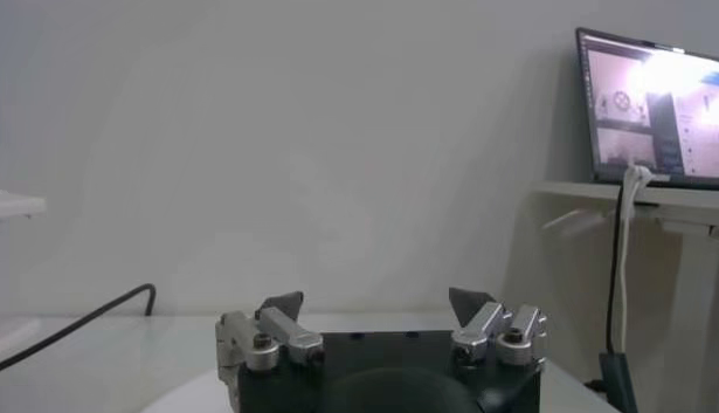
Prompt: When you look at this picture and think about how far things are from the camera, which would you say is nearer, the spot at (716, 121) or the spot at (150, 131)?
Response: spot at (150, 131)

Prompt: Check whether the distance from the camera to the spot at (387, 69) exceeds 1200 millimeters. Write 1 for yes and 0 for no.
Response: 0

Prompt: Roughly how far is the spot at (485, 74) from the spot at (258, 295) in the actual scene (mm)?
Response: 489

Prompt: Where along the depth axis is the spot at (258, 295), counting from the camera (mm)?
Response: 555

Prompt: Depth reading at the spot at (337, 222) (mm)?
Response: 576

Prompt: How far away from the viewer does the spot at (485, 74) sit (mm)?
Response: 620

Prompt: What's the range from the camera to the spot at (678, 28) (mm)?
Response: 725

